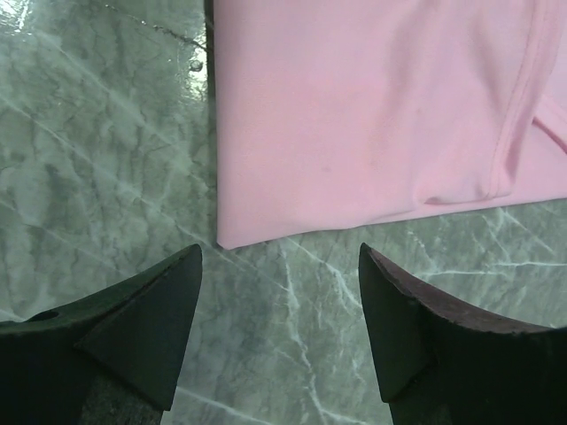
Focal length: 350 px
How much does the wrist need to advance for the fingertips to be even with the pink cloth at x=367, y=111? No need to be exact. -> The pink cloth: 8 cm.
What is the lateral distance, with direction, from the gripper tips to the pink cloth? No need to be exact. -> About 5 cm right.
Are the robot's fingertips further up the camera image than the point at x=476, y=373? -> Yes.
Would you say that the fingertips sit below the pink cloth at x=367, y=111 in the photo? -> Yes.
